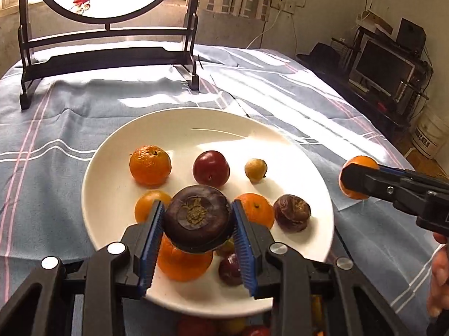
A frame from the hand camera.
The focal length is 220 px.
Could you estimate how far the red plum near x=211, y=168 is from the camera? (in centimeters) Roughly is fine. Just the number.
22
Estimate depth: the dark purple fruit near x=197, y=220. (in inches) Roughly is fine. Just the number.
4
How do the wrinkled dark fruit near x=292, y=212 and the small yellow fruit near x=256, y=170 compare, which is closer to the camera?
wrinkled dark fruit
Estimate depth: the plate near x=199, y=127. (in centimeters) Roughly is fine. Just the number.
30
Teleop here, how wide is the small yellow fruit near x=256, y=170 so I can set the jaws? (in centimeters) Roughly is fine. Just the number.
3
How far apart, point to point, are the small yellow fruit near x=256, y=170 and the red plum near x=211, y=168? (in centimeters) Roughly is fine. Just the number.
6
